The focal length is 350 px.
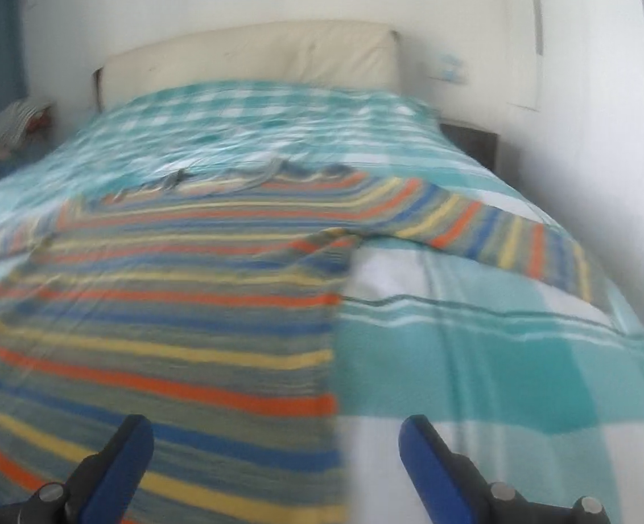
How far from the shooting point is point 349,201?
1.250 ft

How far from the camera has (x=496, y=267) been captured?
272 millimetres

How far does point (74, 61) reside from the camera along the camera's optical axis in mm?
1579

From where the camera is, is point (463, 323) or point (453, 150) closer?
point (463, 323)

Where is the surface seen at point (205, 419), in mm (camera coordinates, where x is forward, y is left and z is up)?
(144, 54, -73)

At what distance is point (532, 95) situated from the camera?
1334mm

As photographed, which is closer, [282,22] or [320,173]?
[320,173]

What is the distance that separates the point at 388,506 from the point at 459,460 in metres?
0.059

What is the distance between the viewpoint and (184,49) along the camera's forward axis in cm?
146.6

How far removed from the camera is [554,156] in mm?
1220

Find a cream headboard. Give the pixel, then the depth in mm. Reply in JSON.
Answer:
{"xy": [253, 55], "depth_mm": 1465}

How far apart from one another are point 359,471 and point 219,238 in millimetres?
247

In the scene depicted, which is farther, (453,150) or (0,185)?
(0,185)

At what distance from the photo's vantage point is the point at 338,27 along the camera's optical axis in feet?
4.649

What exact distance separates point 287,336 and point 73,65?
2486 millimetres

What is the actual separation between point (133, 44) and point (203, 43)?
20.90 inches

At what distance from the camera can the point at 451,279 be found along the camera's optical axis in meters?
0.254

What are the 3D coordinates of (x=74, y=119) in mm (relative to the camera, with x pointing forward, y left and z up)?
(1756, 1559, 1037)

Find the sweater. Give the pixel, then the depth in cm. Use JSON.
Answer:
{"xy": [185, 331], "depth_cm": 19.8}
